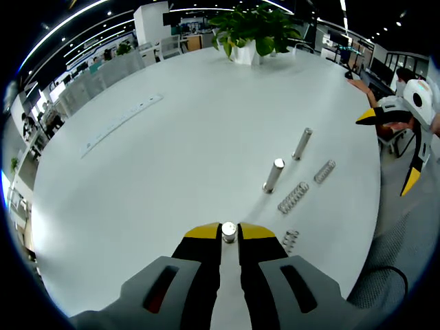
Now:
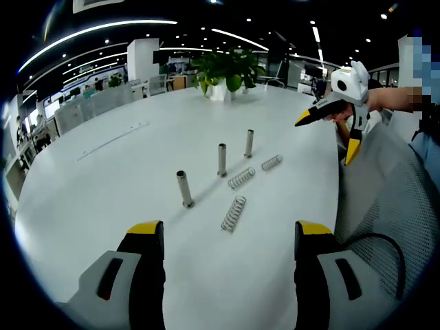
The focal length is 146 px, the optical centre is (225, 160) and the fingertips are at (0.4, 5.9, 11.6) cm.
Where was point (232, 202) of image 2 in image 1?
[285, 234]
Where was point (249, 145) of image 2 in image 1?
[302, 147]
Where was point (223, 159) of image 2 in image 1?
[273, 177]
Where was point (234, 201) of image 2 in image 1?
[288, 234]
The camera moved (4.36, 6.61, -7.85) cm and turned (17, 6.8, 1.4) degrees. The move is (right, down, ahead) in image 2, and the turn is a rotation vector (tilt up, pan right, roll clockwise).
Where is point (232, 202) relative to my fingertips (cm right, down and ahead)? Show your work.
Same point in image 1: (285, 234)
Lens distortion: too large to triangulate
Depth: about 20.3 cm
Right of the camera: about 0.9 cm
Down from the camera: about 6.0 cm
Offset = (right, down, depth) - fingertips = (0.9, 6.0, 20.3) - (0.4, 5.9, 11.6) = (0.5, 0.1, 8.7) cm
Between the fingers? no
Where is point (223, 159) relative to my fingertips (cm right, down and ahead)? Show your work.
Same point in image 1: (273, 177)
Lens distortion: small
Corrected for the turn = (273, 177) rotated by (-17, -6.8, -1.4) degrees = (258, 221)
Shift in y = 221 - 159 = 62 px
Pixels from centre = 221 - 160 = 61 px
Depth = (focal length * move down - pixels from centre * move ahead) / shift = (146 * 6.61 - 61 * (-7.85)) / 62 = (965.06 - (-478.85)) / 62 = 1443.91 / 62 = 23.3 cm
Right of the camera = (x - centre x) * depth / focal length = (223 - 225) * 23.3 / 146 = -0.3 cm
Down from the camera = (y - centre y) * depth / focal length = (159 - 160) * 23.3 / 146 = -0.2 cm
Offset = (right, down, depth) - fingertips = (-0.3, -0.2, 23.3) - (0.4, 5.9, 11.6) = (-0.7, -6.1, 11.7) cm
Between the fingers? no
